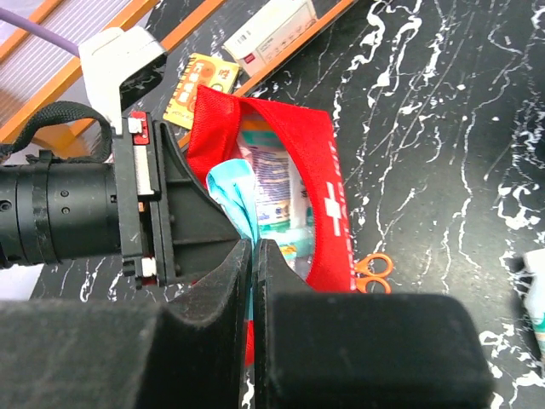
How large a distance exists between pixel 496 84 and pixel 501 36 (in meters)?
0.057

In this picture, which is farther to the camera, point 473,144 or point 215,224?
point 473,144

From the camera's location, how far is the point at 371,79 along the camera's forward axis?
38.4 centimetres

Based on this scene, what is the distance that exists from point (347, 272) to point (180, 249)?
111mm

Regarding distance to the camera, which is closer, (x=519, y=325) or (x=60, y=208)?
(x=60, y=208)

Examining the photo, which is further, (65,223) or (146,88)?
(146,88)

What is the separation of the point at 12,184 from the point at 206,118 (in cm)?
10.8

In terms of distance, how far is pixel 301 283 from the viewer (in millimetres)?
94

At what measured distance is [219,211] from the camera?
0.221 meters

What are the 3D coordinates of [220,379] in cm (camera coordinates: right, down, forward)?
(-1.0, 3.4, 6.5)

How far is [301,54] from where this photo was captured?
0.431 meters

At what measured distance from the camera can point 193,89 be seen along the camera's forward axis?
18.07 inches

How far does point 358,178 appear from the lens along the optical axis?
359 mm

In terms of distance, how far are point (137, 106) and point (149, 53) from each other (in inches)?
13.22

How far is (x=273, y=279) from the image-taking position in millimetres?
95

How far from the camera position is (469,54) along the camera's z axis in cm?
35.0

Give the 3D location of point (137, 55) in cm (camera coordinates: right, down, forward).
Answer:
(-8.4, -9.4, 20.6)
